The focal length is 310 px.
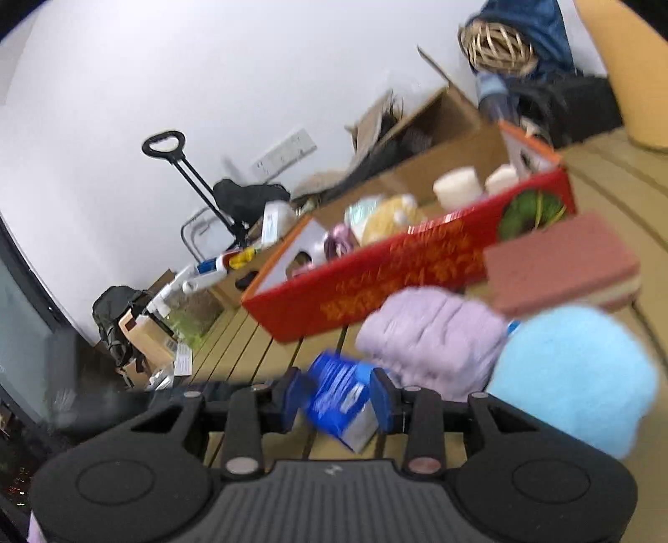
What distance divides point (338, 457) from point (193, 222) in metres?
1.317

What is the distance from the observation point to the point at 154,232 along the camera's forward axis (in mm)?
1318

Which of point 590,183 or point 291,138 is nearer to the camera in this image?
point 590,183

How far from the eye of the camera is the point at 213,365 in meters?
0.445

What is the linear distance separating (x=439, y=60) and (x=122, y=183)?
56.94 inches

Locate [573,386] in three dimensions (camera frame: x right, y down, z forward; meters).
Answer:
(0.098, 0.035, 0.097)

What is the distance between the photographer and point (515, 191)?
0.176 meters

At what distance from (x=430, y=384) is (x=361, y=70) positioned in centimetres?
96.2

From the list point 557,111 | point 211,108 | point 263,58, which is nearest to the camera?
point 557,111

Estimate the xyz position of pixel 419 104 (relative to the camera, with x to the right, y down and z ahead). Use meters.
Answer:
(0.241, -0.565, 0.737)

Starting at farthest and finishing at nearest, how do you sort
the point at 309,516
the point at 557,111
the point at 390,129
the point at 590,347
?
the point at 390,129, the point at 557,111, the point at 590,347, the point at 309,516

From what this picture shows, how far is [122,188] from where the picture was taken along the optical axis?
47.13 inches

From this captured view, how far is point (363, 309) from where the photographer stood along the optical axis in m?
0.285

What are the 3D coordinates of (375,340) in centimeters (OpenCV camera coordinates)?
(2.6, 2.5, 19.9)

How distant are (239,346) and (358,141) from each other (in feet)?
1.590

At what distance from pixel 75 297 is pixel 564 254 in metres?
2.112

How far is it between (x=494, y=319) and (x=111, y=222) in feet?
5.960

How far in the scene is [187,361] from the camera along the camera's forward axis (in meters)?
0.522

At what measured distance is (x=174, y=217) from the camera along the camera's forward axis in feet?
4.102

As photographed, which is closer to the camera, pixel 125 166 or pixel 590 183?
pixel 590 183

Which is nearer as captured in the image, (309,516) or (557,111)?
(309,516)

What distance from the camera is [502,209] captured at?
0.186m

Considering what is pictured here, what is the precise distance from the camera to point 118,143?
105.0 cm
